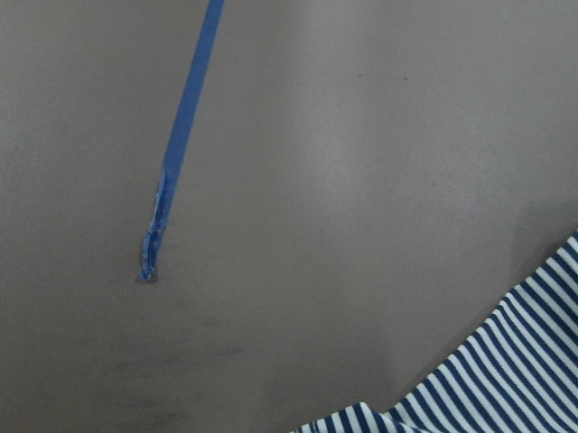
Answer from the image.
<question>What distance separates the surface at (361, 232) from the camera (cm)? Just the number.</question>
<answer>20.9</answer>
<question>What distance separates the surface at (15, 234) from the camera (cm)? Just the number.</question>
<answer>19.9</answer>
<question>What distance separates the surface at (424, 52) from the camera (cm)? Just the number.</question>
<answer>26.1</answer>
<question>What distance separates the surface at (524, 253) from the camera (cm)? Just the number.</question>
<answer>20.9</answer>
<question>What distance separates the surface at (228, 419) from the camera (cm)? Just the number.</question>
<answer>17.1</answer>
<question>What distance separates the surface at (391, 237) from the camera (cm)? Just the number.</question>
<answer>20.8</answer>
